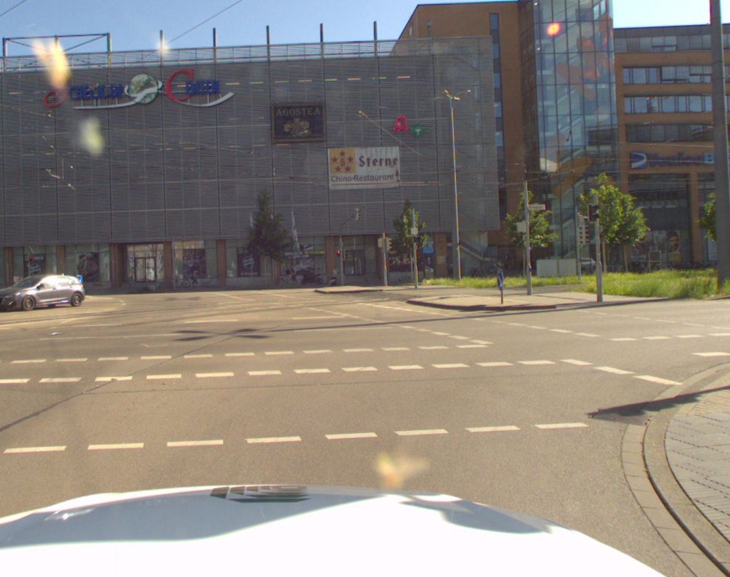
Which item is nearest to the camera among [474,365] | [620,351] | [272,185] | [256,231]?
[474,365]

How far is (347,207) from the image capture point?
5787 centimetres

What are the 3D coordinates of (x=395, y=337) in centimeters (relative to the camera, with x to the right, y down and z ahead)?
(48, 94, 1215)

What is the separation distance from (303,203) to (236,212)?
21.6 feet

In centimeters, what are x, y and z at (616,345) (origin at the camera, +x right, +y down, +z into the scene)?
(416, 93, 1128)

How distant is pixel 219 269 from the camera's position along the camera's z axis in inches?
2224

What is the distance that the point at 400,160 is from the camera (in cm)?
5877

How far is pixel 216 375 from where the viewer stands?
309 inches

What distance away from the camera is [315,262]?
58222mm

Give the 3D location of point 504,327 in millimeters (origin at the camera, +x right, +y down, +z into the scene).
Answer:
(2876, 810, 13794)

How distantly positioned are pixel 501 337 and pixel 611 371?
343 centimetres

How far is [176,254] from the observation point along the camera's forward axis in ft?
160

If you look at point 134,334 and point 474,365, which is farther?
point 134,334

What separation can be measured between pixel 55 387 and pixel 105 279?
5265cm

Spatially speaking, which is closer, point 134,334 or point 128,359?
point 128,359

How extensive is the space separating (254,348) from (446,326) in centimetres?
527

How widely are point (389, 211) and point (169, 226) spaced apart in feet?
70.7

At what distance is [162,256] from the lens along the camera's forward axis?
57624 mm

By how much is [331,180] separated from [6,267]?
33.3 m

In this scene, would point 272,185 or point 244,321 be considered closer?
point 244,321

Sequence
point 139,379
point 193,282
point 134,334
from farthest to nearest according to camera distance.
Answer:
1. point 193,282
2. point 134,334
3. point 139,379

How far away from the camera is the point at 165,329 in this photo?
13498 millimetres

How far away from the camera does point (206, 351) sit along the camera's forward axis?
10.0m
